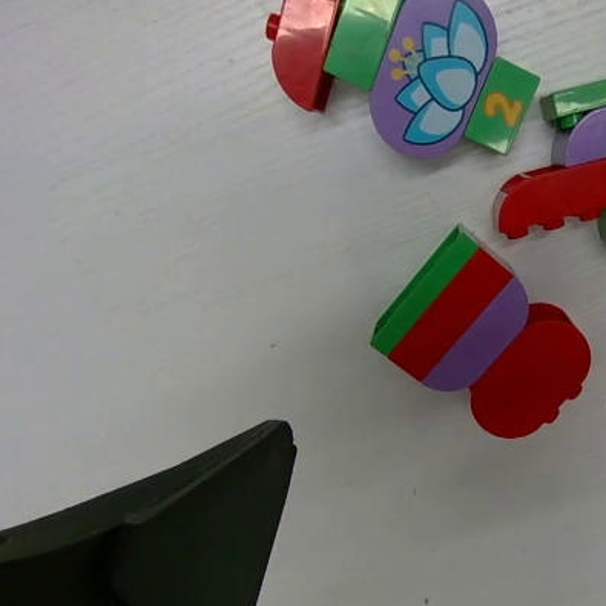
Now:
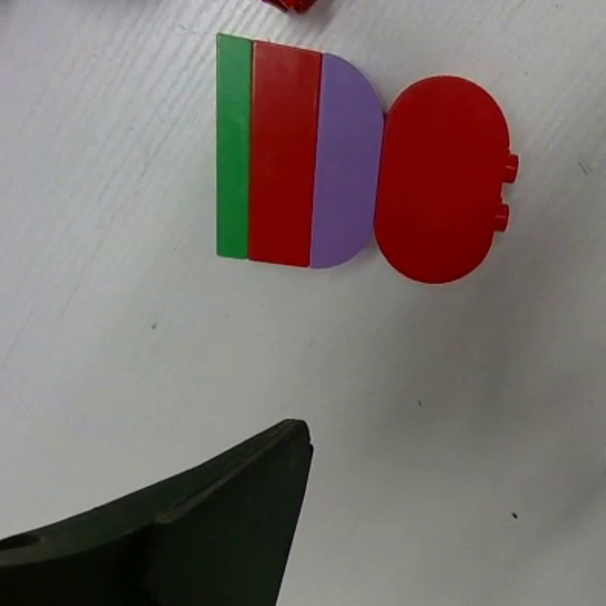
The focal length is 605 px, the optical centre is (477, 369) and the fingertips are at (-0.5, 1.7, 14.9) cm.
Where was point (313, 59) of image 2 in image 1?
[506, 276]
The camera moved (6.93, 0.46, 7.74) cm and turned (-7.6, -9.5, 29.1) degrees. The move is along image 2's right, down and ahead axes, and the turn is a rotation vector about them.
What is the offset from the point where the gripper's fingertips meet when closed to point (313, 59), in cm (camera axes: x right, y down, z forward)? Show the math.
In image 1: (506, 276)
Lens distortion: small
Without the rotation = (506, 276) rotated by (7.6, 9.5, -29.1) degrees = (534, 165)
Shift in x = 534 − 313 = 221 px
Pixels from centre = 534 − 477 = 57 px
Depth = (focal length × move right − pixels from centre × move ahead) / shift = (605 × 6.93 − 57 × 7.74) / 221 = (4192.65 − 441.18) / 221 = 3751.47 / 221 = 17.0 cm
Right of the camera = (x − centre x) × depth / focal length = (313 − 477) × 17.0 / 605 = -4.6 cm
Down from the camera = (y − centre y) × depth / focal length = (59 − 369) × 17.0 / 605 = -8.7 cm
Offset = (right, down, depth) − fingertips = (-4.6, -8.7, 17.0) − (-0.5, 1.7, 14.9) = (-4.1, -10.4, 2.1) cm
Is that point where the fingertips would close? no
